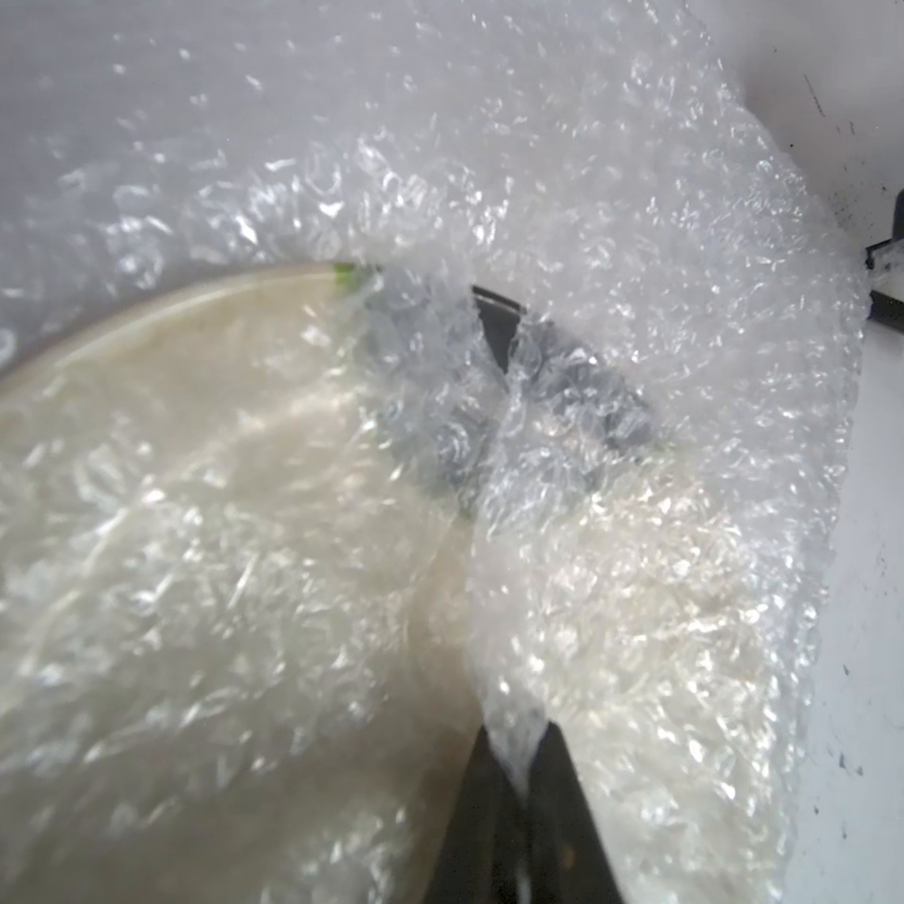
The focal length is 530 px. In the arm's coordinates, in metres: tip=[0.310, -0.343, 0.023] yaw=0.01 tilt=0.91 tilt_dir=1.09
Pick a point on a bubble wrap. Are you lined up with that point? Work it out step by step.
Bubble wrap: pixel (167, 588)
Going straight down, the gripper lands at: (505, 743)
Error right in the picture: about -0.057 m
Error up in the picture: about 0.025 m
Picture right, in the arm's axes = (cos(yaw), sin(yaw)) = (cos(0.01), sin(0.01)) = (1.000, 0.010)
Picture up, in the arm's axes = (-sin(yaw), cos(yaw)) = (-0.010, 1.000)
Move = error right * picture right + error up * picture up = -0.057 * (1.000, 0.010) + 0.025 * (-0.010, 1.000) = (-0.057, 0.024) m
Target = tip + move = (0.310, -0.343) + (-0.057, 0.024) = (0.253, -0.319) m
Length of the move = sqrt((-0.057)^2 + 0.024^2) = 0.062 m
Lined up (within 0.02 m)? 0.062 >= 0.02, so no
